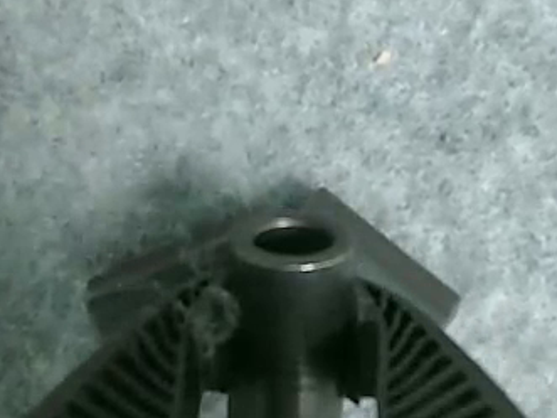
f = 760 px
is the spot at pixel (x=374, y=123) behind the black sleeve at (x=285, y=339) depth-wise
Yes.
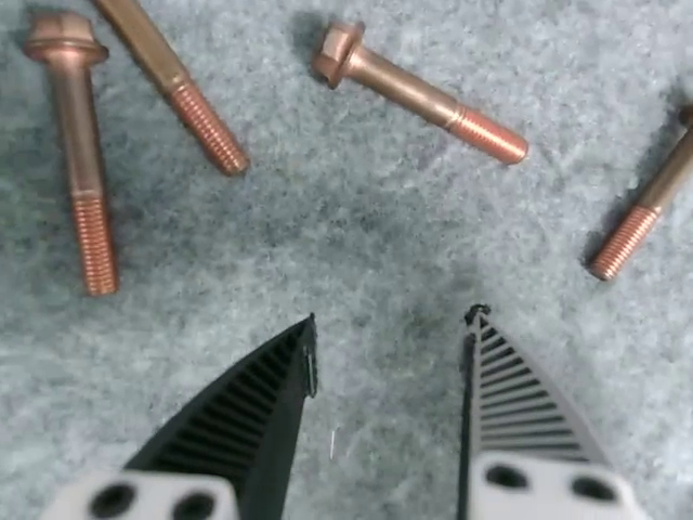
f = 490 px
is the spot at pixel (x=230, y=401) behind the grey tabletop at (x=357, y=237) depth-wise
No.
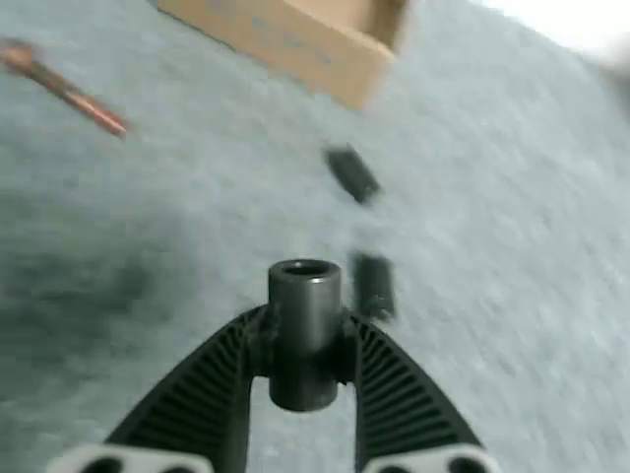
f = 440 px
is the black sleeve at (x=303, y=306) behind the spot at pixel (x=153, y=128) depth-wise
No.
